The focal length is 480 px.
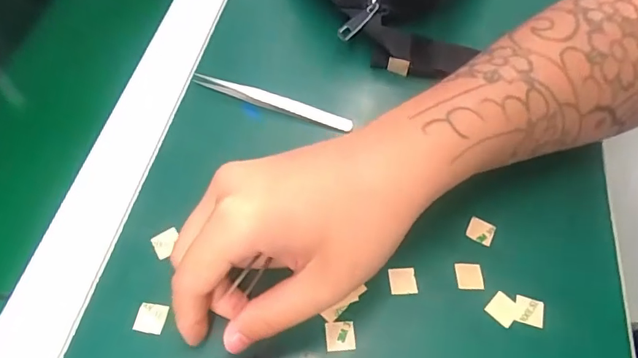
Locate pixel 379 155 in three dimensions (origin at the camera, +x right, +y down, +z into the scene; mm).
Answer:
(28, -11, 219)

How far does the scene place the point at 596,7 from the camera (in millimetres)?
281

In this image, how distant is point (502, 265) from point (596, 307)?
5.4 cm

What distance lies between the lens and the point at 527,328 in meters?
0.263

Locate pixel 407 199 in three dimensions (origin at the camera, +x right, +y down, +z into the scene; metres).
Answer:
(0.040, 0.009, 0.218)

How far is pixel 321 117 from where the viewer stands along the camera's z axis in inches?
12.98

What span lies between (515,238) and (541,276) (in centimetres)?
2.7

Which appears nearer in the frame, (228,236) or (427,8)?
(228,236)

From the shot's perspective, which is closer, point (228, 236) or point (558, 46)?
point (228, 236)

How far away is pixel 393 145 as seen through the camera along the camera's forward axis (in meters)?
0.223

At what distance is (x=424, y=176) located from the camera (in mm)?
221

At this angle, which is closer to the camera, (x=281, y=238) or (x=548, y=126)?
(x=281, y=238)

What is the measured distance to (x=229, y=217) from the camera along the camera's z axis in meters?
0.199

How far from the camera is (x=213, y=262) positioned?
205 millimetres

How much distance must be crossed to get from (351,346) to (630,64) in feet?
0.738

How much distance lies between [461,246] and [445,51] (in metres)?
0.161

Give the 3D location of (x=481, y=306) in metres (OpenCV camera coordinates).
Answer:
(0.092, 0.072, 0.269)

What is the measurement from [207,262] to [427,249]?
13.8 cm

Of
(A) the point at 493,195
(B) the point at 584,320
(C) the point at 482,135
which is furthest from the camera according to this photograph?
(A) the point at 493,195

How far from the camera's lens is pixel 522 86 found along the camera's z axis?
10.04 inches

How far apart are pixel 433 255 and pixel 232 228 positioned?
0.136m

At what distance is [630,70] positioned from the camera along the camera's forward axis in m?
0.273

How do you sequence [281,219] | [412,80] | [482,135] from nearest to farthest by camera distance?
[281,219] → [482,135] → [412,80]
